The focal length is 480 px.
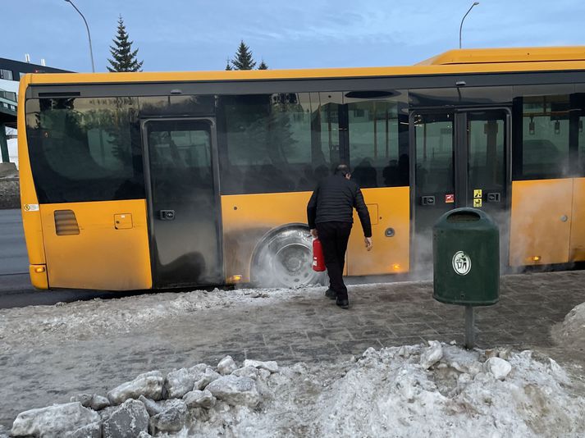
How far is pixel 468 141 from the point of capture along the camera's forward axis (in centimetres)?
729

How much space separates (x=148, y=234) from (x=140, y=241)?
140 millimetres

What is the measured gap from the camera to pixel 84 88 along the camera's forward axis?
6.53 meters

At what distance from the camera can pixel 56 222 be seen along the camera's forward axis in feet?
21.7

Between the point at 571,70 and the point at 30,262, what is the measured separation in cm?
851

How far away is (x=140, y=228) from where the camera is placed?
22.3 ft

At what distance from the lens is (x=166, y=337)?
5258 millimetres

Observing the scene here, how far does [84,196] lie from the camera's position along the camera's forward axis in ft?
21.8

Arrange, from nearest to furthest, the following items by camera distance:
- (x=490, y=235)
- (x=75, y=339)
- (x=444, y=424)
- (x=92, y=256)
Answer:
1. (x=444, y=424)
2. (x=490, y=235)
3. (x=75, y=339)
4. (x=92, y=256)

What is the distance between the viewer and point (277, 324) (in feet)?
18.1

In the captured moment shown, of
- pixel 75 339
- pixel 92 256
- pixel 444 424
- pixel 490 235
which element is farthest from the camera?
pixel 92 256

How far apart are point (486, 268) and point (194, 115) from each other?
4533 millimetres

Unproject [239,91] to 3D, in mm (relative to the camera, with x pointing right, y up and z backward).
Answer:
(-752, 1827, -6824)

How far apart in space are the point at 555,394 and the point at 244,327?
10.6 feet

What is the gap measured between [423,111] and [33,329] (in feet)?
19.7

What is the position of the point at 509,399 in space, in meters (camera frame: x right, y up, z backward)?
(1.45, -1.21, -3.19)

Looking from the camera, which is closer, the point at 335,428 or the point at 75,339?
the point at 335,428

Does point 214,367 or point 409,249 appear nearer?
point 214,367

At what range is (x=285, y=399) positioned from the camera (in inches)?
144

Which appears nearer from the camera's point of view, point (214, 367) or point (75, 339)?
point (214, 367)

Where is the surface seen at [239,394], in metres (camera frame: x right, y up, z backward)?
(-0.39, -1.28, -3.48)

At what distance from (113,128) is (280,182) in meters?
2.46

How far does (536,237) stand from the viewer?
7402 millimetres
